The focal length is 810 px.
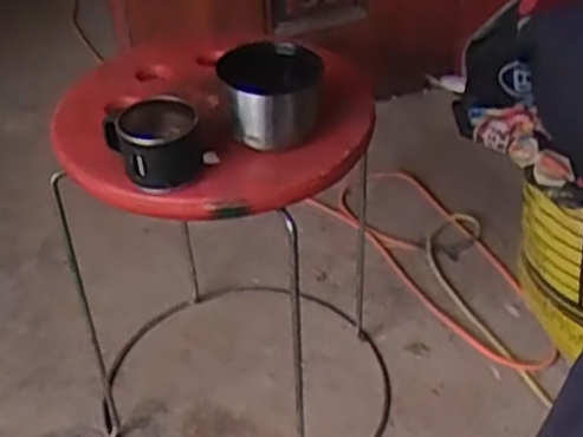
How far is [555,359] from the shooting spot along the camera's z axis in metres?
1.084

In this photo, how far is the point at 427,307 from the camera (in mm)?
1209

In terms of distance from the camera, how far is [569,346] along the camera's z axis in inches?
39.33

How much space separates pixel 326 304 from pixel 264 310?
0.097m

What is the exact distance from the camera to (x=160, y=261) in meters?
1.260

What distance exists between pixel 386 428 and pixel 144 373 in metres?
0.336

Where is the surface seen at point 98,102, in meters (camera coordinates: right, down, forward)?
(-0.191, -0.116, 0.802)

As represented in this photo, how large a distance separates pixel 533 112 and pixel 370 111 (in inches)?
9.92

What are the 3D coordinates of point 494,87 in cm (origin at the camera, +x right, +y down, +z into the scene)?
(29.2, -18.8, 117.7)

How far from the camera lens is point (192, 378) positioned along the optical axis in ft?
3.651

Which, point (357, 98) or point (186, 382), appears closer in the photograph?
point (357, 98)

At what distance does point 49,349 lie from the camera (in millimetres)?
1168

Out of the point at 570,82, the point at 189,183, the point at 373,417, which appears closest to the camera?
the point at 189,183

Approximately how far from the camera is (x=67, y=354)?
3.788ft

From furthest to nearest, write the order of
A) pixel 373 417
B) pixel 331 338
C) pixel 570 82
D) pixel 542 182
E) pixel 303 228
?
pixel 303 228 > pixel 331 338 > pixel 373 417 > pixel 542 182 > pixel 570 82

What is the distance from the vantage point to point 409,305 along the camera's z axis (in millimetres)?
1215

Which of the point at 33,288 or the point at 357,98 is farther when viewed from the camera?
the point at 33,288

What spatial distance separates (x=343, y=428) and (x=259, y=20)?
0.876m

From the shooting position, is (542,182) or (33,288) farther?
(33,288)

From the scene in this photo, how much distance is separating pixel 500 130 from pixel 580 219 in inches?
7.15

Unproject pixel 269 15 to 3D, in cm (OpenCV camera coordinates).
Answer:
(-4.3, -39.2, 157.0)

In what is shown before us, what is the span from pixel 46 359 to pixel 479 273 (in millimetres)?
654

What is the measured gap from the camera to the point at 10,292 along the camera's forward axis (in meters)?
1.251
